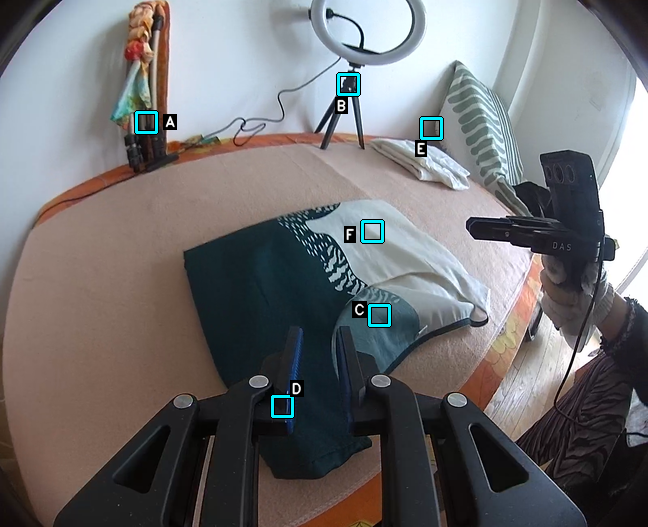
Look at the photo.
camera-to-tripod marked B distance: 44.1 centimetres
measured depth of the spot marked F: 29.5 centimetres
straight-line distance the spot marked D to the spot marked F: 25.5 centimetres
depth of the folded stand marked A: 30.2 centimetres
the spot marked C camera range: 20.0 centimetres
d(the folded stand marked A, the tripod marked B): 42.3 centimetres
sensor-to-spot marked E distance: 83.4 centimetres
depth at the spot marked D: 6.7 centimetres
